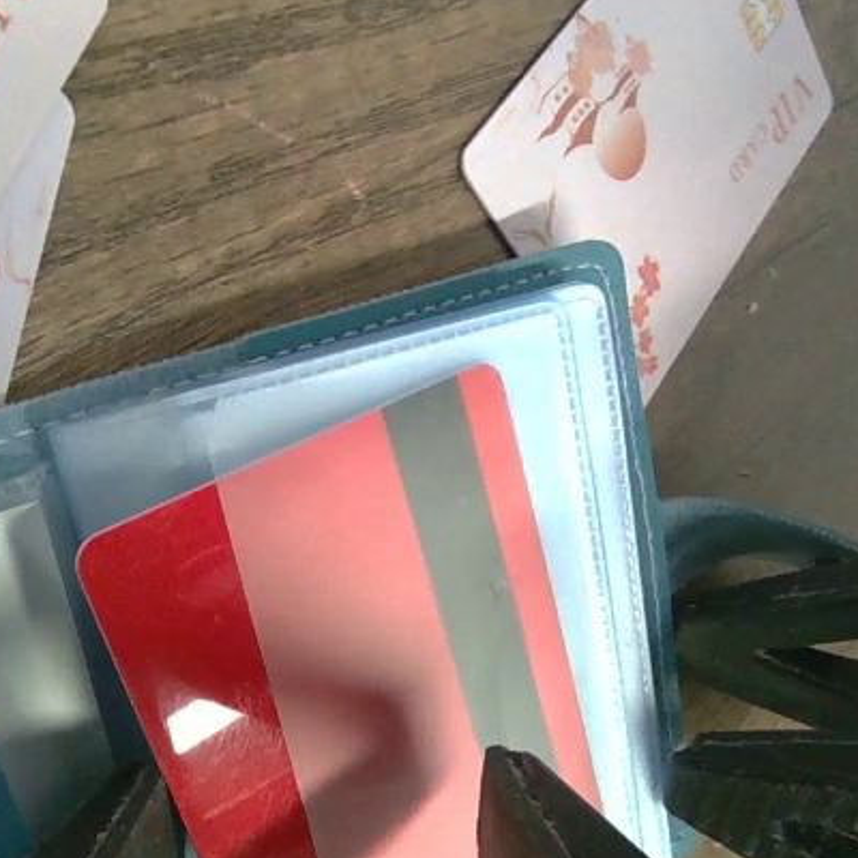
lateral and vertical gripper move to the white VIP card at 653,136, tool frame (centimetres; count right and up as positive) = (5.3, 6.8)
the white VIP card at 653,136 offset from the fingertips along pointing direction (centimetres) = 7.6
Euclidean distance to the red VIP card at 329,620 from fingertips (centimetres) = 2.1
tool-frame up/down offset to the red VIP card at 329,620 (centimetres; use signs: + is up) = 2.1
